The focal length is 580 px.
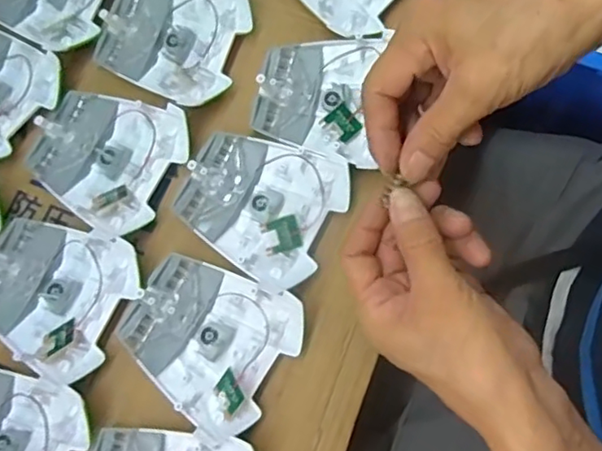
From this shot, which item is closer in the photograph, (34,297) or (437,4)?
(437,4)

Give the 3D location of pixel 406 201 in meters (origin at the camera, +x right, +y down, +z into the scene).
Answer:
(0.058, -0.013, 0.317)

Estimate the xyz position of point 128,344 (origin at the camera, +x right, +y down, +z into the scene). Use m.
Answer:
(-0.113, 0.078, 0.398)

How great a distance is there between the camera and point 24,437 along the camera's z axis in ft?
1.298

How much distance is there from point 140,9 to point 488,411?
0.371 meters

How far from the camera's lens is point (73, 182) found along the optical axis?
431 millimetres

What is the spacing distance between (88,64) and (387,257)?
27.5 cm

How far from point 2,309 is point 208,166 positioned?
169mm

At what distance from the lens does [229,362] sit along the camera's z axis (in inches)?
15.70

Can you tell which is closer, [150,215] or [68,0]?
[150,215]

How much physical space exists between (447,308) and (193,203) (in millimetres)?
202

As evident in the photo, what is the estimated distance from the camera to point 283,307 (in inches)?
15.17

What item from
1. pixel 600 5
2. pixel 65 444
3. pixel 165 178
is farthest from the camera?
pixel 165 178

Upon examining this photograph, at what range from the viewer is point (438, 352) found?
0.292 meters

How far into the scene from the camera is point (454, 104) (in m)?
0.289

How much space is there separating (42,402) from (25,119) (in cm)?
20.2

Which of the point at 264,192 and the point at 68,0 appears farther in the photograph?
the point at 68,0

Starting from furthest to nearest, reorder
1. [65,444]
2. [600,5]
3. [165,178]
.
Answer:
[165,178]
[65,444]
[600,5]

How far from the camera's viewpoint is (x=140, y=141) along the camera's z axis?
432 mm

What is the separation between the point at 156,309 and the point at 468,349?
21.3cm

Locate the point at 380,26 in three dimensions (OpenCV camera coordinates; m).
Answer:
(0.058, -0.146, 0.417)

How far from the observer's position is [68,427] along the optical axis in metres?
0.389

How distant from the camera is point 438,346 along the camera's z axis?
11.50 inches
